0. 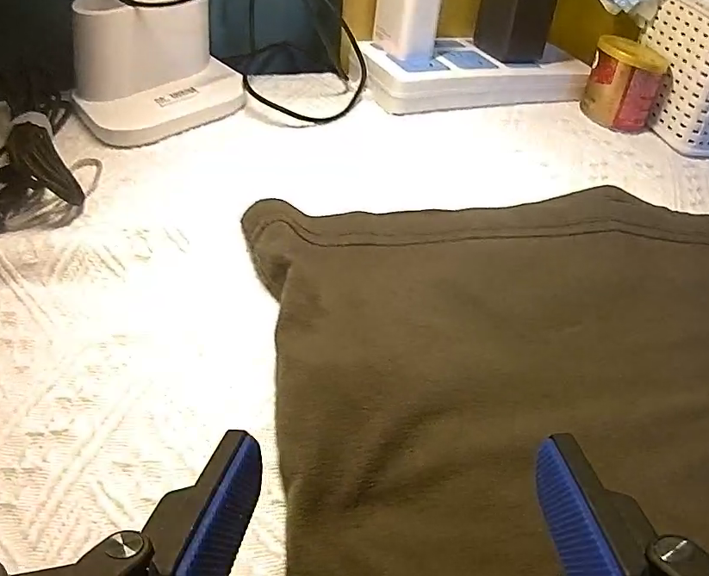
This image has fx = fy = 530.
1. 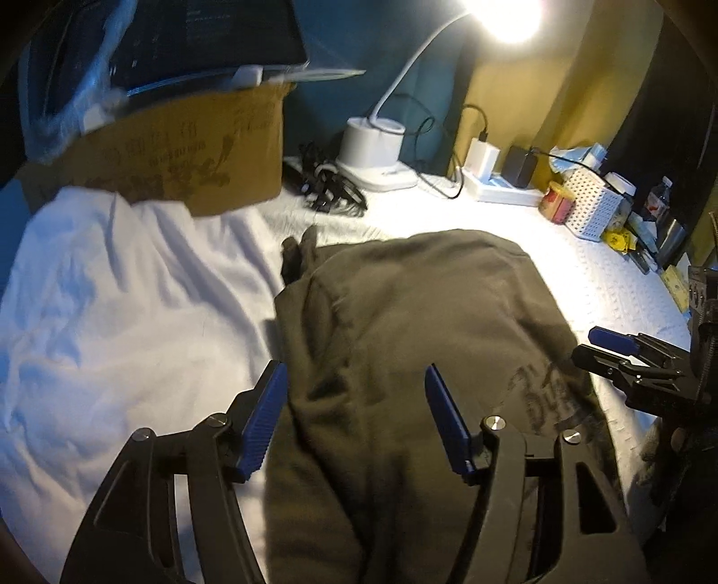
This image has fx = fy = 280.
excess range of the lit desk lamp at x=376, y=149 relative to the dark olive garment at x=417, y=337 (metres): 0.155
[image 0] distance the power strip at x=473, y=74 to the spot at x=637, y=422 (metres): 0.245
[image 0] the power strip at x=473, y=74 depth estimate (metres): 0.324
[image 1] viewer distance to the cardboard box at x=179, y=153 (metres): 0.175
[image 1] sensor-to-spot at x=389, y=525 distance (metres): 0.098
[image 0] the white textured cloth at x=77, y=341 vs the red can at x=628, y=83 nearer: white textured cloth
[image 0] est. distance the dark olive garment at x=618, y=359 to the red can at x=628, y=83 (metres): 0.235
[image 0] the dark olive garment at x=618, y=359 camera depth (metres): 0.195
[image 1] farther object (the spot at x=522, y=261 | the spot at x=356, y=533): spot at x=522, y=261
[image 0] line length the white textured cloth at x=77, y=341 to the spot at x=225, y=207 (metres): 0.094
